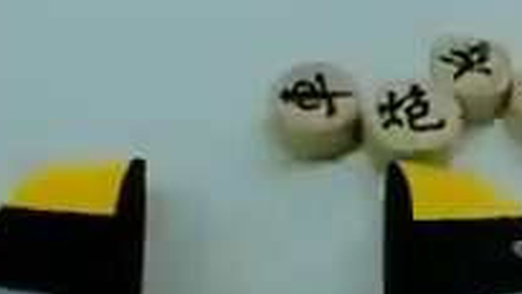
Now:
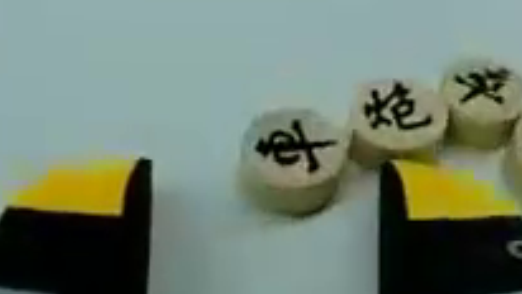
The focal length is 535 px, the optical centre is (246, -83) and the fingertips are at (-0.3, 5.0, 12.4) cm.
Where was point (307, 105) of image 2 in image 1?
[321, 66]
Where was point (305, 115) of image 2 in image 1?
[328, 70]
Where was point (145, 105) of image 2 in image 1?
[146, 97]
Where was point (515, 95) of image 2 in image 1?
[501, 66]
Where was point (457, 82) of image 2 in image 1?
[444, 61]
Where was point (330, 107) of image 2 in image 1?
[350, 63]
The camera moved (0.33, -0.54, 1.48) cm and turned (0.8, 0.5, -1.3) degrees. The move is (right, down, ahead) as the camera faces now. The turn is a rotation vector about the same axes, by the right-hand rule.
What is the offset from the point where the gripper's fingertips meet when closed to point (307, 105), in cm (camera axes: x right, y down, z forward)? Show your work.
Match in image 1: (321, 66)
Lens distortion: too large to triangulate
Depth ≈ 15.0 cm
Right of the camera ≈ 1.8 cm
Down from the camera ≈ 5.5 cm
Offset = (right, down, depth) - fingertips = (1.8, 5.5, 15.0) - (-0.3, 5.0, 12.4) = (2.1, 0.5, 2.6) cm
Would closing now pinch that exact spot? no
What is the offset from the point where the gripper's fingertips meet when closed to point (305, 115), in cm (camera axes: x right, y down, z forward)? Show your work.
Match in image 1: (328, 70)
Lens distortion: too large to triangulate
Depth ≈ 13.3 cm
Right of the camera ≈ 1.6 cm
Down from the camera ≈ 5.2 cm
Offset = (right, down, depth) - fingertips = (1.6, 5.2, 13.3) - (-0.3, 5.0, 12.4) = (1.9, 0.2, 0.9) cm
Would closing now pinch that exact spot? maybe
